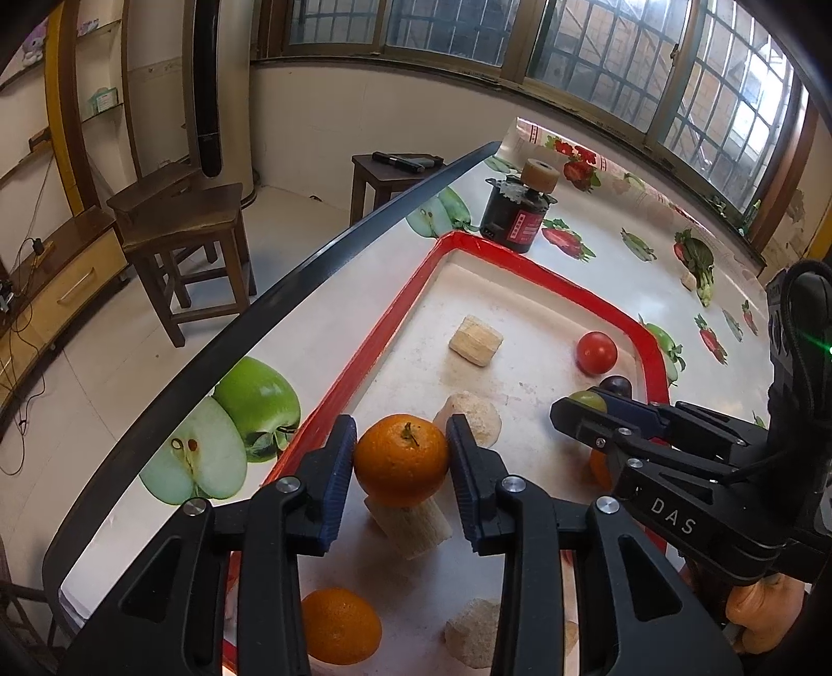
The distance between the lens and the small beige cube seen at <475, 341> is 18.3 centimeters.
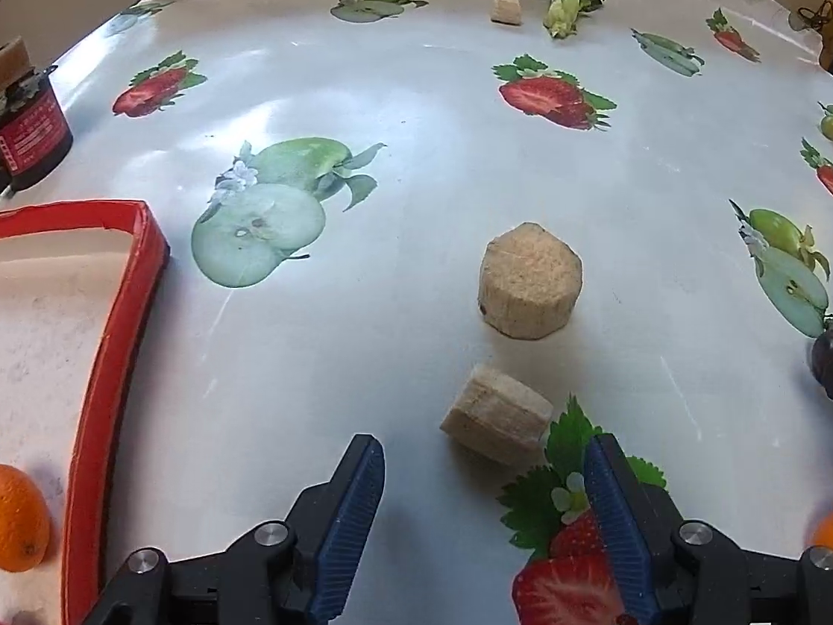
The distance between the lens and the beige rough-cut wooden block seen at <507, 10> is 30.7 centimeters.
